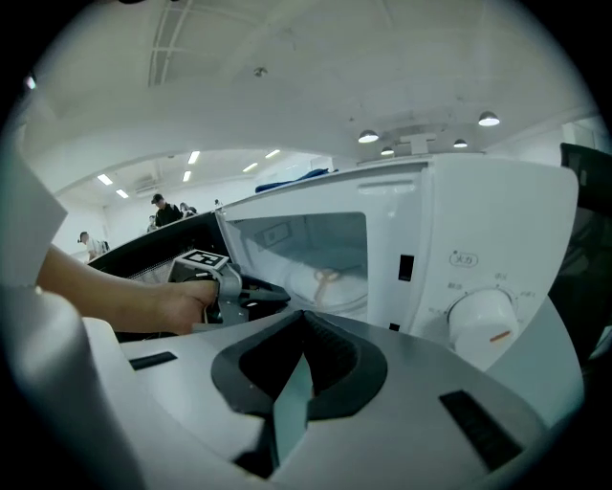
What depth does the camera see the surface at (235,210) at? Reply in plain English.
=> Roughly 0.223 meters.
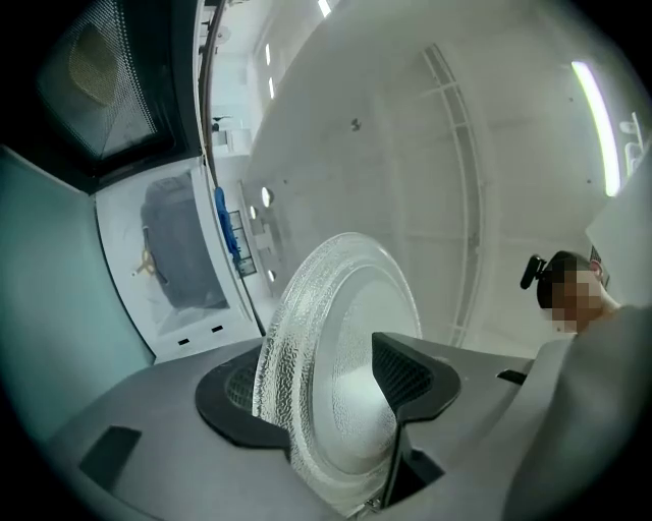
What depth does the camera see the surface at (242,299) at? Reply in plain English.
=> Roughly 0.304 meters.
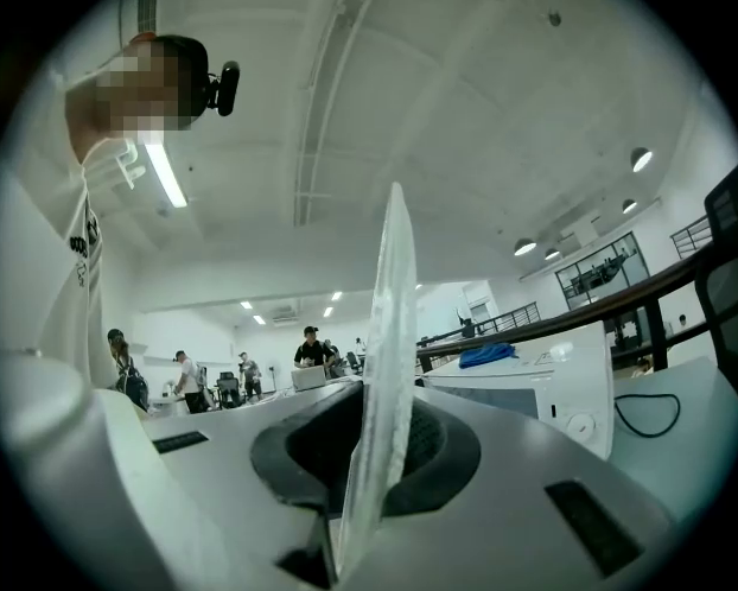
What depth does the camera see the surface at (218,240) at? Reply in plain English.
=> Roughly 2.409 meters.
